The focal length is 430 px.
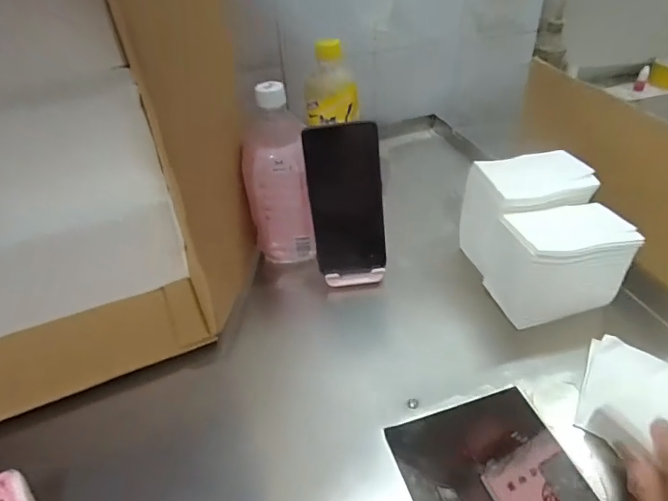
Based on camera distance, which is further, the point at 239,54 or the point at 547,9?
the point at 547,9

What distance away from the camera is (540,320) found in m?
0.41

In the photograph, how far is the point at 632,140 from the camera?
41.7cm

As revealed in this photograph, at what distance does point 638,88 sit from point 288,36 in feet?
2.56

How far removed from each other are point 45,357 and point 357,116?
0.43 meters

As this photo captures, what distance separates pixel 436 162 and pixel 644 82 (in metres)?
0.58

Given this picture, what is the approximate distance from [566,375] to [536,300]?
6.9 centimetres

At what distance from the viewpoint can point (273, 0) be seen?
2.005 ft

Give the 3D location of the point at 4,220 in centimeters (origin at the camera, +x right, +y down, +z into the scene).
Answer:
(-41.9, -3.8, 54.9)

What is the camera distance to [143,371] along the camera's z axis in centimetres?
41.9

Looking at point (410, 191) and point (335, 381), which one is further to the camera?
point (410, 191)

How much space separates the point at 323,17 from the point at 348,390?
52.8 cm

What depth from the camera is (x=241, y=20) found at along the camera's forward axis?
0.61 m

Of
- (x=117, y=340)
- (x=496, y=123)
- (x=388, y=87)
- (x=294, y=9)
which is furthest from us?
(x=496, y=123)

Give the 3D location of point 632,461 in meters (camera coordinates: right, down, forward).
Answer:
(0.209, 0.147, 0.302)

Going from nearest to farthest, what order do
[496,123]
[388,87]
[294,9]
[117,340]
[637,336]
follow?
[637,336] → [117,340] → [294,9] → [388,87] → [496,123]

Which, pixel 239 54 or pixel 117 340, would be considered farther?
pixel 239 54

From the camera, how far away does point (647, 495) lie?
280 millimetres

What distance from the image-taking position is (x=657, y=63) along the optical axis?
3.063 ft

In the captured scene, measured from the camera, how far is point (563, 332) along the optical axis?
437 millimetres

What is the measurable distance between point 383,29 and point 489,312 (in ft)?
1.51

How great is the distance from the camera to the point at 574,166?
43.6 cm

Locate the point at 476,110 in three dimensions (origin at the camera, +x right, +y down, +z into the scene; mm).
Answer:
(263, -259, 796)
